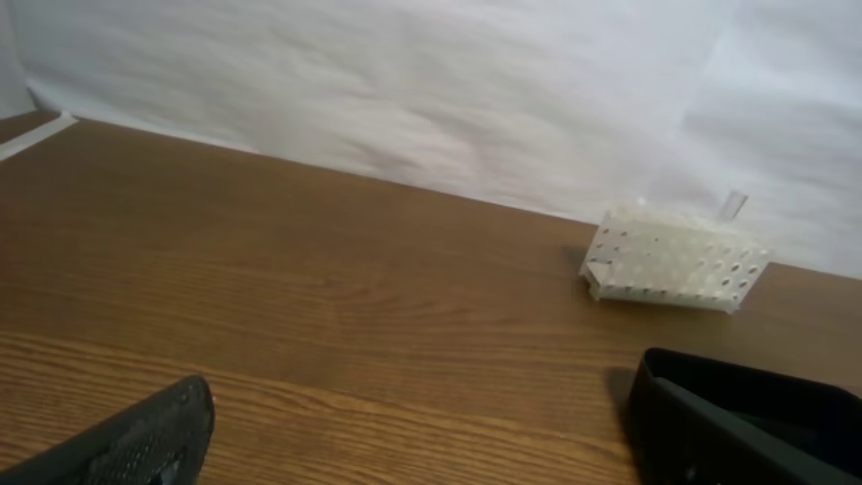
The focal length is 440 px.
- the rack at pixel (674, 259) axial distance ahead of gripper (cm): 34.3
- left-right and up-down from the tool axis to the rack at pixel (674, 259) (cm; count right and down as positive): 24.1, 14.3
